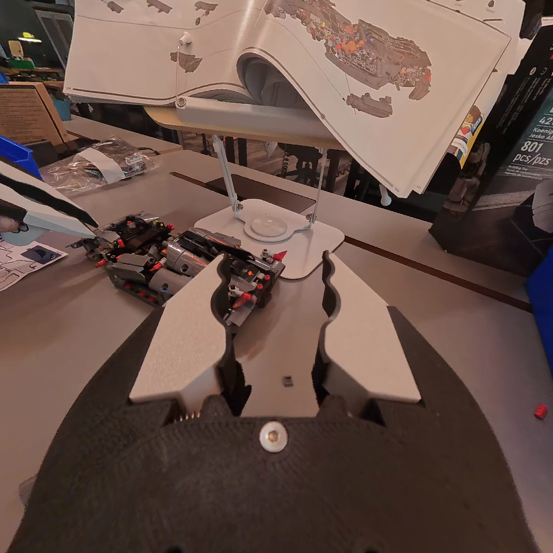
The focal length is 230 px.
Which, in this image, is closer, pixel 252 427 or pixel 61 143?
pixel 252 427

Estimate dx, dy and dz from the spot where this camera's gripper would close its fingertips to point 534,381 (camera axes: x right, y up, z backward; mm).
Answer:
(245, -115, -69)

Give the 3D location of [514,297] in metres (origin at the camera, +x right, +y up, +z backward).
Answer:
(0.317, -0.027, -0.309)

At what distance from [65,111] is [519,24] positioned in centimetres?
141.7

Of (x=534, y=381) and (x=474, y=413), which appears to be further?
(x=534, y=381)

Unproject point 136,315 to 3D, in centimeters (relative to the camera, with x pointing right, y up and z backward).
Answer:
(-15.5, -4.3, -25.7)

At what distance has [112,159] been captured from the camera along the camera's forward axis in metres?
0.510

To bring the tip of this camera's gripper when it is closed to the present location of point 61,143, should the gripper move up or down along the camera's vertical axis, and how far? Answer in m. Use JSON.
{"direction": "up", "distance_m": 0.375}

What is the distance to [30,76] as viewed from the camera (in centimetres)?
342.0

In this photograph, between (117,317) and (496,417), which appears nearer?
(496,417)

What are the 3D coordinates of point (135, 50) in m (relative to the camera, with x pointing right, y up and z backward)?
(-0.173, 0.278, -0.285)

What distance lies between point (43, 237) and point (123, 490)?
1.533 ft

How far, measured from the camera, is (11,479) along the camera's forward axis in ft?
0.502

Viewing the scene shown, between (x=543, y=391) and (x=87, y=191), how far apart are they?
750mm

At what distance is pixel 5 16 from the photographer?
413.1cm

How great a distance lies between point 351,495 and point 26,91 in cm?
99.4

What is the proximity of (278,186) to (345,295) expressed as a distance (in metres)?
0.521

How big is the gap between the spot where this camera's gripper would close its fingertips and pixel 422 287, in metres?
0.256

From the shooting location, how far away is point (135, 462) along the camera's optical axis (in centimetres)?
4.5

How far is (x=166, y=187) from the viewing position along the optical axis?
0.526m

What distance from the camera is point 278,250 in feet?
1.174

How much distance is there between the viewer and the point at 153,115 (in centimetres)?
28.9

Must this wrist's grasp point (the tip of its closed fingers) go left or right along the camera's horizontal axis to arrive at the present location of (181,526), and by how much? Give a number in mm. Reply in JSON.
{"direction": "left", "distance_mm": 16}

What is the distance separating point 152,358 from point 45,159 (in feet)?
2.378

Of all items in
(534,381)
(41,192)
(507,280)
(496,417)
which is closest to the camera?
(496,417)

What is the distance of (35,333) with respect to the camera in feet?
0.766

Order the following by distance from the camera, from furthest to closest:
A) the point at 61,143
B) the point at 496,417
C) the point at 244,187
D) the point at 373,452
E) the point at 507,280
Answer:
the point at 61,143, the point at 244,187, the point at 507,280, the point at 496,417, the point at 373,452
